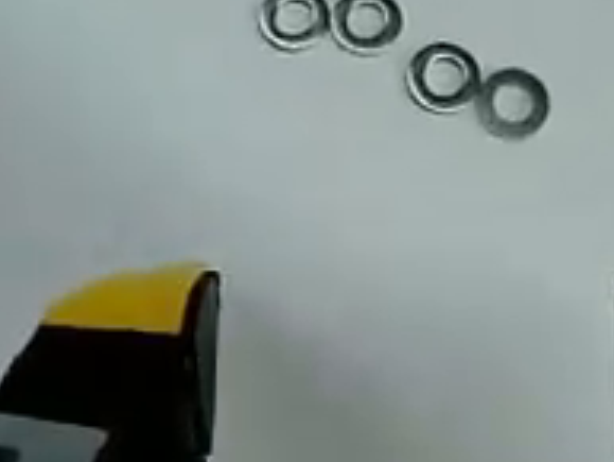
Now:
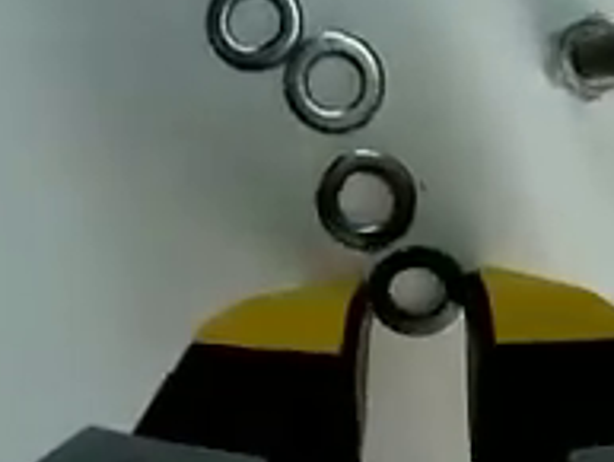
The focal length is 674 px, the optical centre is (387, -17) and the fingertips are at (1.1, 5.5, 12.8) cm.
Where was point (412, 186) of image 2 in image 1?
[455, 51]
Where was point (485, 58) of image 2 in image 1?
out of view
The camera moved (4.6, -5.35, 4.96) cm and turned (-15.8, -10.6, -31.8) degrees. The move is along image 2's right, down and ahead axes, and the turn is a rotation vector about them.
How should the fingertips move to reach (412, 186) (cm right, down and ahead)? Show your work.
Same point in image 1: (455, 51)
Lens distortion: small
Without the rotation = (455, 51) rotated by (15.8, 10.6, 31.8) degrees = (583, -66)
Disparity in y = -66 - 186 = -252 px
Pixels from centre = -66 - (-17) = -49 px
Depth = (focal length * move down - pixels from centre * move ahead) / disparity = (674 * (-5.35) - (-49) * 4.96) / (-252) = (-3605.9 - (-243.04)) / (-252) = -3362.86 / (-252) = 13.3 cm
Right of the camera: about 0.5 cm
Down from the camera: about 4.2 cm
Offset = (right, down, depth) - fingertips = (0.5, 4.2, 13.3) - (1.1, 5.5, 12.8) = (-0.6, -1.3, 0.5) cm
Between the fingers? maybe
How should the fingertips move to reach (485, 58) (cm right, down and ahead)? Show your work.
Same point in image 1: out of view, so can't triangulate
Estimated depth: about 13.3 cm
Right of the camera = (x - centre x) * depth / focal length = (485 - 387) * 13.3 / 674 = 1.9 cm
Down from the camera = (y - centre y) * depth / focal length = (58 - (-17)) * 13.3 / 674 = 1.5 cm
Offset = (right, down, depth) - fingertips = (1.9, 1.5, 13.3) - (1.1, 5.5, 12.8) = (0.8, -4.0, 0.5) cm
Between the fingers? no
